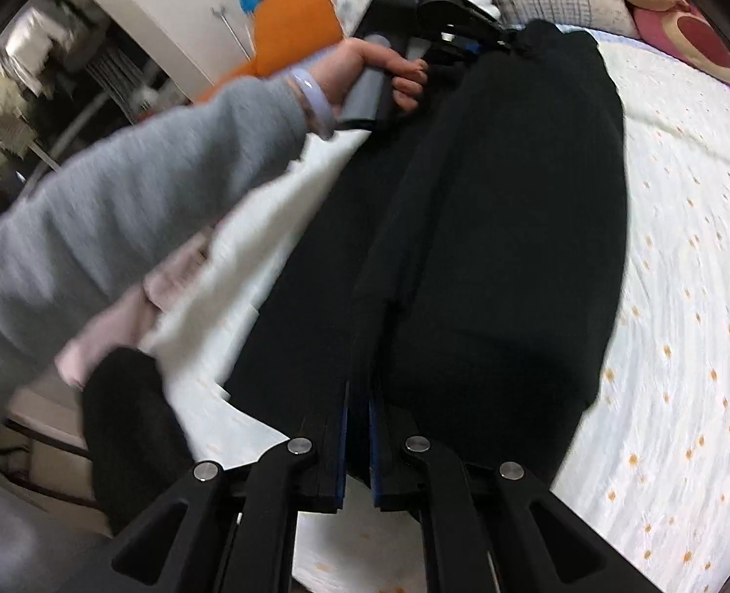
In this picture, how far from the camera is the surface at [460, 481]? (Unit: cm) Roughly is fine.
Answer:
6cm
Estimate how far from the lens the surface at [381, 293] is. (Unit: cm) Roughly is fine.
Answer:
14cm
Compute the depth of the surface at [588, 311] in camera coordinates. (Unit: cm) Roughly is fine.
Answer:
11cm
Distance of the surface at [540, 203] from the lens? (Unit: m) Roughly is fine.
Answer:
0.14m
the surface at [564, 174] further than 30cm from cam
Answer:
No
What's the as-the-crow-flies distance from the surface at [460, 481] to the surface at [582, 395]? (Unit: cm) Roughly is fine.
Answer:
8cm
